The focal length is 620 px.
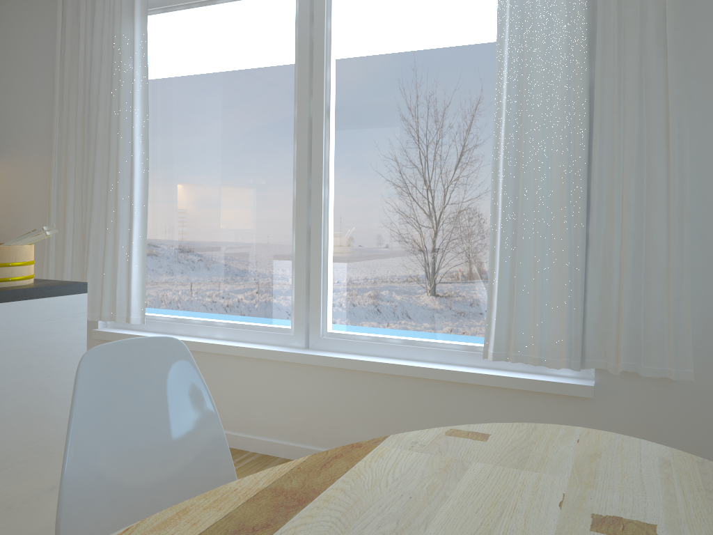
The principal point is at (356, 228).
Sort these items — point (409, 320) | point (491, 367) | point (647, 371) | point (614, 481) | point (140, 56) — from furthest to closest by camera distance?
point (140, 56) → point (409, 320) → point (491, 367) → point (647, 371) → point (614, 481)

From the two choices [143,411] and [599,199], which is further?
[599,199]

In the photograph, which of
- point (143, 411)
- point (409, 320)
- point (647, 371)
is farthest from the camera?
point (409, 320)

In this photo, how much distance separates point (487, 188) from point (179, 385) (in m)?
1.74

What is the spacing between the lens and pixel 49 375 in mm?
2114

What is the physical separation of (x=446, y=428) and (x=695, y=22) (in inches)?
75.8

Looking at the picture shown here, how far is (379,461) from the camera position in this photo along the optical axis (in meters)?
1.16

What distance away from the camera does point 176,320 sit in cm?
348

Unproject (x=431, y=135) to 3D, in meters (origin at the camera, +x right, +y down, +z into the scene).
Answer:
(0.35, -0.44, 2.89)

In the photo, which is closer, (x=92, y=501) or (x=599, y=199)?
(x=92, y=501)

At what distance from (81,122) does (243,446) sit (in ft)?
6.75

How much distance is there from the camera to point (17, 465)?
201 centimetres

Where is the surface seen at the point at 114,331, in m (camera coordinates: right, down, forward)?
(-1.38, 0.59, 3.52)

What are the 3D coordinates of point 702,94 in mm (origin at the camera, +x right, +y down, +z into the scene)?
(1317, -511, 2348)

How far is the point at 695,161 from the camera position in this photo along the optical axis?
2358 mm

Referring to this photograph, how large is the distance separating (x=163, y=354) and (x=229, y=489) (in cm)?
53

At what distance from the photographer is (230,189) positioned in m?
3.35

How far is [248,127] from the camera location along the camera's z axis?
331 cm

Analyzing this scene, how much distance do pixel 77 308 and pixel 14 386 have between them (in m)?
0.33

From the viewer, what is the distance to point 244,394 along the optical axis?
10.5 feet

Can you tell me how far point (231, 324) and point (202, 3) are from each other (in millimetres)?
1774

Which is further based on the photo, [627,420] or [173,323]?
[173,323]

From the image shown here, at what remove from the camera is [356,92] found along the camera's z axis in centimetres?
304
